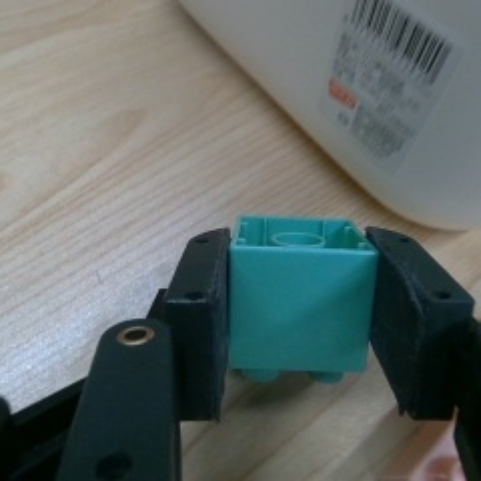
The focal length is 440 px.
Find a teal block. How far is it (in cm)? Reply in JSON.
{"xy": [299, 259], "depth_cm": 8.8}
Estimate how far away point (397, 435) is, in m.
0.11
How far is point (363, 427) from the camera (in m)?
0.11
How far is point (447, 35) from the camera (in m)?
0.08
